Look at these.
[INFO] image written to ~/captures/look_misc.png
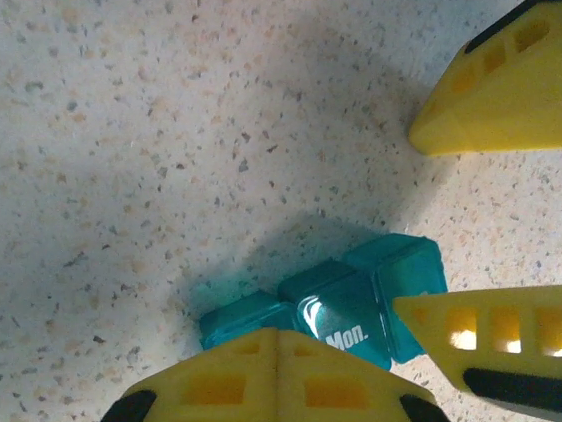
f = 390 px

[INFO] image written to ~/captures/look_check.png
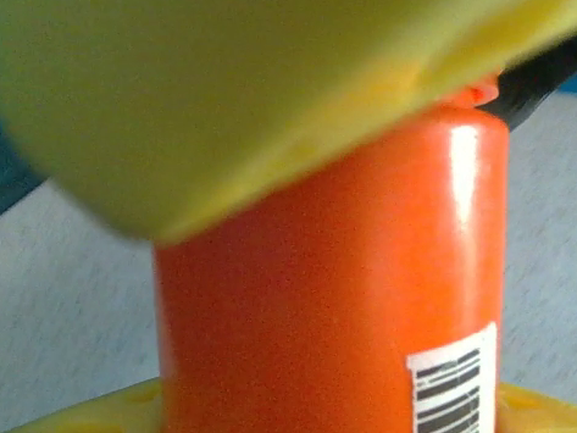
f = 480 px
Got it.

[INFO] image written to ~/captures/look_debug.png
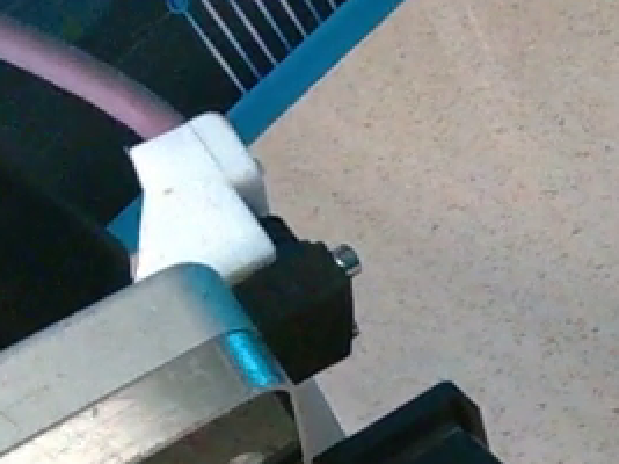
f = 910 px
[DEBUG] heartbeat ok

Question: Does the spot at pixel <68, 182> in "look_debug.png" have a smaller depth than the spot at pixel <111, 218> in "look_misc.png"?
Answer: No.

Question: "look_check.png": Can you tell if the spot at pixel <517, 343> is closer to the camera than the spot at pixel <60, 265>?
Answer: Yes.

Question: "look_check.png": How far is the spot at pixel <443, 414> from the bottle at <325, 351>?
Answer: Roughly 1.7 cm.

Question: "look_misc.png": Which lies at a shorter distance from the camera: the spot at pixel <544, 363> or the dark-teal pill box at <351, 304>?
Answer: The spot at pixel <544, 363>.

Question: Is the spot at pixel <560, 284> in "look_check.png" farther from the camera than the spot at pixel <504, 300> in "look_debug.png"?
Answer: No.

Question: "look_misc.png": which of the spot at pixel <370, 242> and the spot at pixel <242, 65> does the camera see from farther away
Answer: The spot at pixel <370, 242>.

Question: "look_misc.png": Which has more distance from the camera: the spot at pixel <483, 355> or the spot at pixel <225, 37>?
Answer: The spot at pixel <225, 37>.

